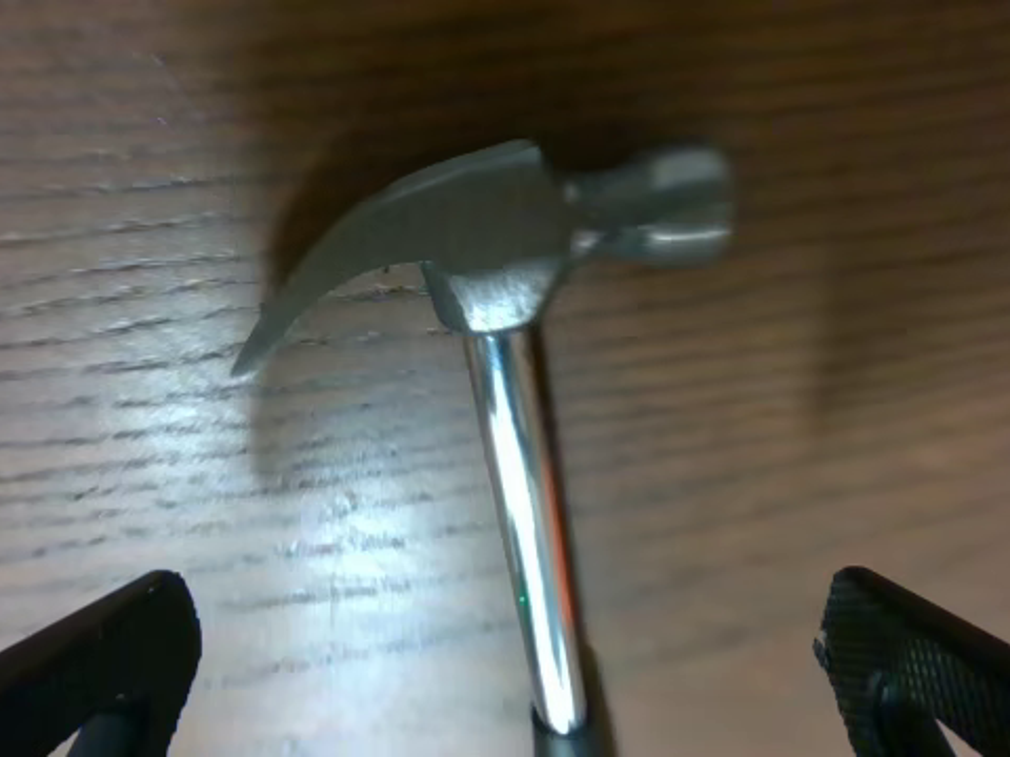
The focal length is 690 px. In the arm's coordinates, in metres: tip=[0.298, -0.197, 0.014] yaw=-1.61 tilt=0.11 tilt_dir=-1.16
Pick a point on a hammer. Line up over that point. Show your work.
Hammer: pixel (512, 421)
Spot straight below the gripper: (482, 520)
Error right in the picture ≈ 0.004 m
Error up in the picture ≈ 0.021 m
Picture right, in the arm's axes = (cos(yaw), sin(yaw)) = (cos(-1.61), sin(-1.61)) = (-0.039, -0.999)
Picture up, in the arm's axes = (-sin(yaw), cos(yaw)) = (0.999, -0.039)
Move = error right · picture right + error up · picture up = 0.004 · (-0.039, -0.999) + 0.021 · (0.999, -0.039) = (0.021, -0.005) m
Target = tip + move = (0.298, -0.197) + (0.021, -0.005) = (0.319, -0.202) m
Length of the move = √(0.021² + (-0.005)²) = 0.022 m
Lined up to begin with (within 0.02 m)? 0.022 ≥ 0.02, so no
